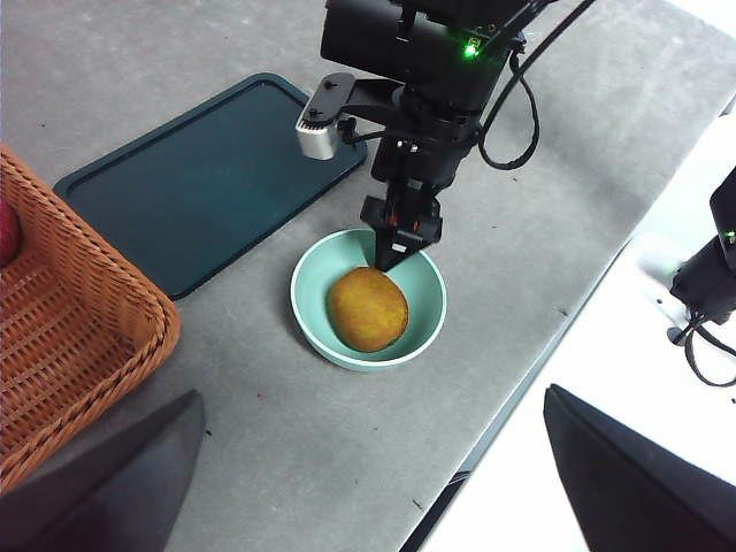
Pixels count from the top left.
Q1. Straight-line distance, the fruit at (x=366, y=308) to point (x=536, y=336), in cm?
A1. About 16.1 centimetres.

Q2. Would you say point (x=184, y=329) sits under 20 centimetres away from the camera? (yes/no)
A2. No.

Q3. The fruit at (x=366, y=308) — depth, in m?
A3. About 0.407 metres.

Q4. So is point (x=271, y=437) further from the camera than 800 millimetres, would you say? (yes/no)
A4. No.

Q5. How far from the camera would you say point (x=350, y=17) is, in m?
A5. About 0.300 metres.

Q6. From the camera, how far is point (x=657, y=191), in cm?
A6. About 58.4 centimetres.

